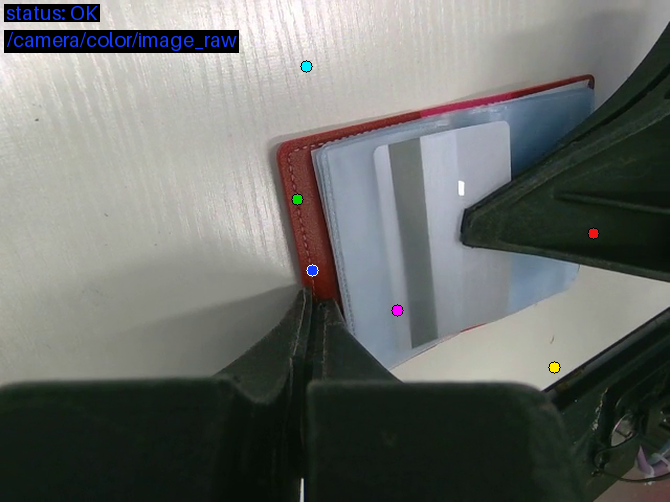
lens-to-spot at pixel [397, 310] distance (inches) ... 6
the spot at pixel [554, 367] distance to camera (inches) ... 10
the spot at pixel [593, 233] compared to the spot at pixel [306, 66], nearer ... spot at pixel [306, 66]
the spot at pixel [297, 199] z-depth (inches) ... 5
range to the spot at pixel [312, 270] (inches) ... 6
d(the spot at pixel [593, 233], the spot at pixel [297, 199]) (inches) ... 4
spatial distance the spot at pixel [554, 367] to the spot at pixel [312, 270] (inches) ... 7
